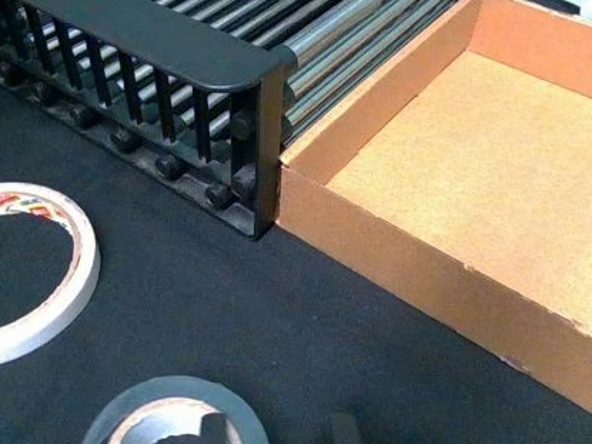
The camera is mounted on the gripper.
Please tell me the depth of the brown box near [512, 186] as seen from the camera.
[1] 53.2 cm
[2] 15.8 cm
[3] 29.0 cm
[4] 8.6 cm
[3] 29.0 cm
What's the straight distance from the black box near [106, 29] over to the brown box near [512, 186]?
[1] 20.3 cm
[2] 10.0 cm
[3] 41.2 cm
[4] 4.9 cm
[1] 20.3 cm
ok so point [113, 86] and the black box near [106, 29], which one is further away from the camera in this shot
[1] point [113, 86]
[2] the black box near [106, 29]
[1] point [113, 86]
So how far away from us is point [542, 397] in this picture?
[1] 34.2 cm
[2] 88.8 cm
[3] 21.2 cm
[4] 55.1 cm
[3] 21.2 cm
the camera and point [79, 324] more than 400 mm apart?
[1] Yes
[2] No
[2] No
